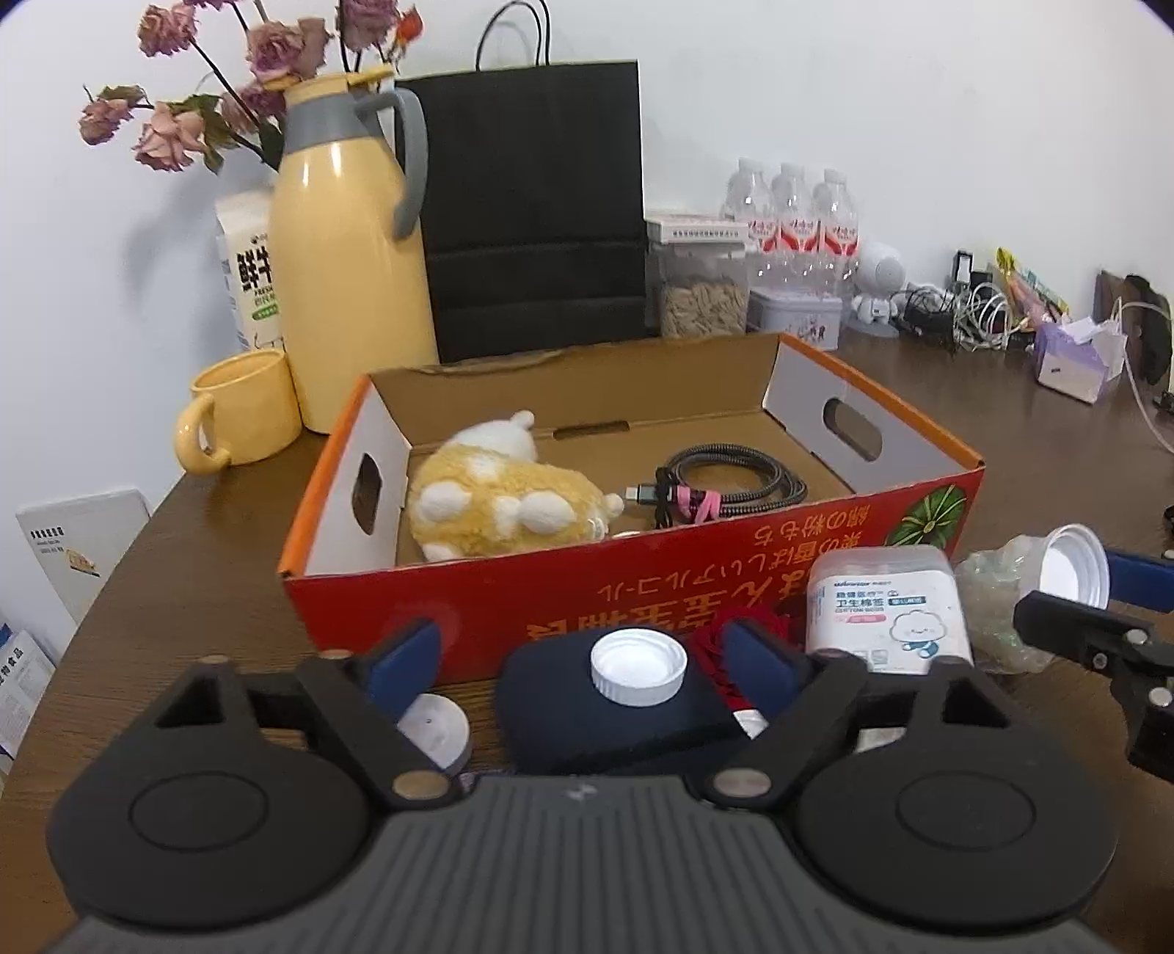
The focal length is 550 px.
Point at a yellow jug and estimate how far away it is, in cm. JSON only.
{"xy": [344, 223], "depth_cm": 36.1}
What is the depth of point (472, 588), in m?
0.191
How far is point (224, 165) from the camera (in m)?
0.495
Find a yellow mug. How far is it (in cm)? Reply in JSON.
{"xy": [242, 405], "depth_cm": 38.9}
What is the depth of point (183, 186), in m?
0.493
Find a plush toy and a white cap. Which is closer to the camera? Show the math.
Plush toy: at (483, 494), depth ≈ 26.1 cm
White cap: at (637, 667), depth ≈ 16.2 cm
Compare the depths: 16.2 < 26.1
Answer: white cap
